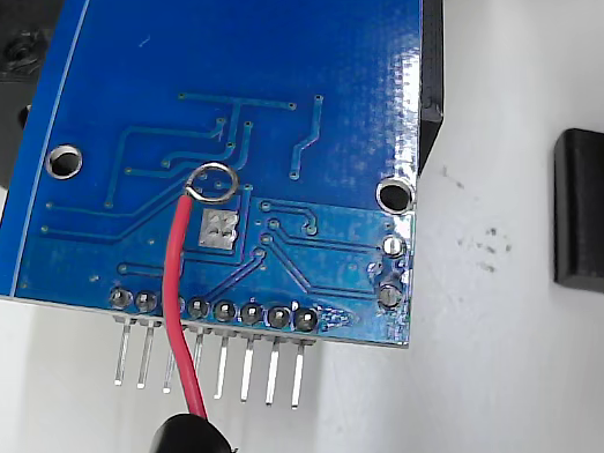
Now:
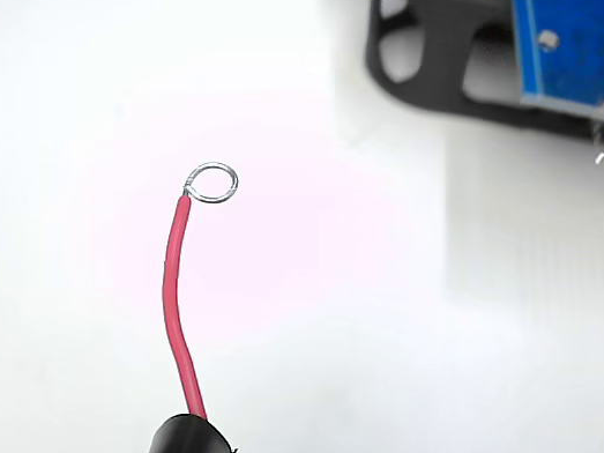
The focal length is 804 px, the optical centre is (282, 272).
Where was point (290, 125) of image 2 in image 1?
out of view
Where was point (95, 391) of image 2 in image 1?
out of view
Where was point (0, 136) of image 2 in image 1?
out of view
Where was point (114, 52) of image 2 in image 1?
out of view
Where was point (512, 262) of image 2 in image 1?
[106, 426]
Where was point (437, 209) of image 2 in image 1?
[17, 347]
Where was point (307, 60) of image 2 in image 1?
out of view
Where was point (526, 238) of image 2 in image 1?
[130, 387]
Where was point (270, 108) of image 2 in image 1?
out of view
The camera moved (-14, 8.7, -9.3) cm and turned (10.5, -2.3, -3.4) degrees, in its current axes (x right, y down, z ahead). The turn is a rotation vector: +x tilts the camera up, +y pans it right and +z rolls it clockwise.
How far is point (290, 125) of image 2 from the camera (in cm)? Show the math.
In image 1: out of view, so can't triangulate
Estimated depth: about 34.8 cm
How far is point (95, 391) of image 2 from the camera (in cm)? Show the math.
In image 1: out of view, so can't triangulate
Estimated depth: about 28.8 cm
